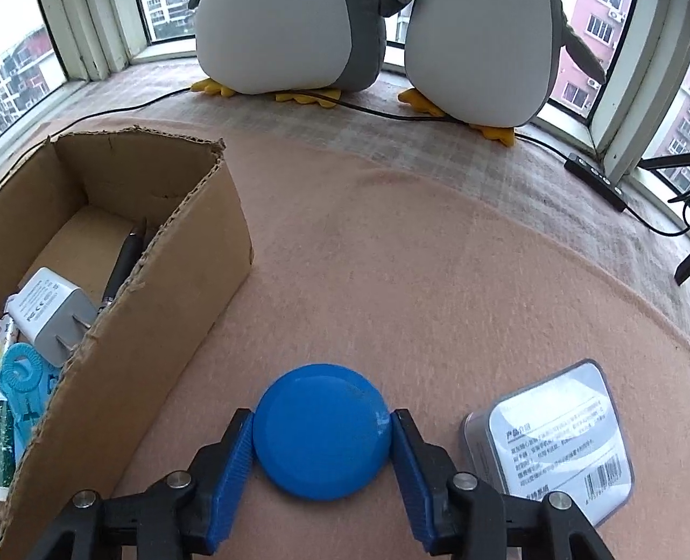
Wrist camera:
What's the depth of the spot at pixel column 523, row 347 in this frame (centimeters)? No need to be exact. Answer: 14 cm
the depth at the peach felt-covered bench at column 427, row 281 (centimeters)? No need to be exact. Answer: 16 cm
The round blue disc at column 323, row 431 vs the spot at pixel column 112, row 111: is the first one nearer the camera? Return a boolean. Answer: True
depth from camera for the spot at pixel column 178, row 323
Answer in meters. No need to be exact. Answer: 0.10 m
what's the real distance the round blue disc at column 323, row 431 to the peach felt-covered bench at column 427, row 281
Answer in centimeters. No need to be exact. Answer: 9 cm
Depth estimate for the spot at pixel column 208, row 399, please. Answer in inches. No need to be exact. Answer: 5 in
